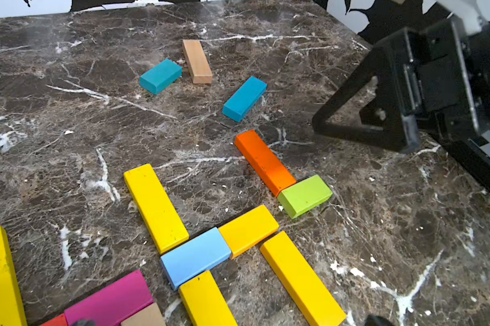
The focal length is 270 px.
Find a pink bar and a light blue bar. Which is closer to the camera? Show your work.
Pink bar: at (125, 297), depth ~ 22.0 cm
Light blue bar: at (198, 254), depth ~ 25.2 cm
Depths: 22.0 < 25.2
Closer to the camera: pink bar
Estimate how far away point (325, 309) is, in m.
0.247
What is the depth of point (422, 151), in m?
0.436
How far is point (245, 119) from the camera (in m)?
0.395
